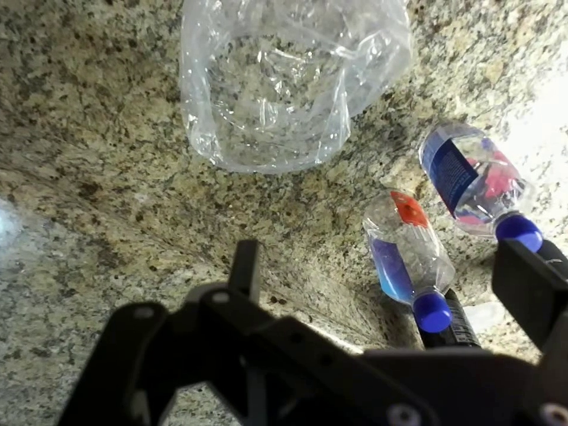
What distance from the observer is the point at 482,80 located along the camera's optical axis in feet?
1.441

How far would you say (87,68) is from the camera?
427 mm

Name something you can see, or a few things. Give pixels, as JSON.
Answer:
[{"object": "dark can", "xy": [455, 325]}]

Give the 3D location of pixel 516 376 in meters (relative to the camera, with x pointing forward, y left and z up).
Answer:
(0.089, -0.049, -0.034)

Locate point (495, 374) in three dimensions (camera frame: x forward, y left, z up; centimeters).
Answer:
(9.0, -4.5, -3.4)

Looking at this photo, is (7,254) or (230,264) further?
(230,264)

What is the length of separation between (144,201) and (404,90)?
30.0cm

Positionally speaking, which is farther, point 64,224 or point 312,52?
point 312,52

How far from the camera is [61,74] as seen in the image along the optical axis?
0.429m

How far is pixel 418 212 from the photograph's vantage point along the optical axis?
0.469 metres

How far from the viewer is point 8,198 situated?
1.223 feet

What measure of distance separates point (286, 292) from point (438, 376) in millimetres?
420

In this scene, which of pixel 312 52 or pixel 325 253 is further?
pixel 325 253

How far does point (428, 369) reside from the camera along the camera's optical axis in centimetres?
9.2

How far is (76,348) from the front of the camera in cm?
48.0

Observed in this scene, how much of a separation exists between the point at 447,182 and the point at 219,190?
251 mm

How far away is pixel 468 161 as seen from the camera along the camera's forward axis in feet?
1.255

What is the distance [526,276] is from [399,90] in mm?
345
